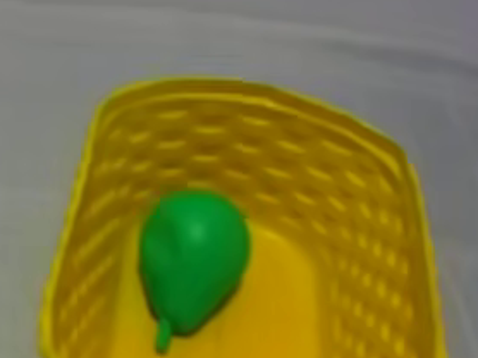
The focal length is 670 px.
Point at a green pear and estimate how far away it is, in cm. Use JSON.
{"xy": [193, 253], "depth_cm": 35.3}
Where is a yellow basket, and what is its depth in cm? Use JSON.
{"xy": [377, 295], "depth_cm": 35.8}
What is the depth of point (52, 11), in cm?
54.5
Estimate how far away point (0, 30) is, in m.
0.519
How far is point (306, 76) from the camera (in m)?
0.548
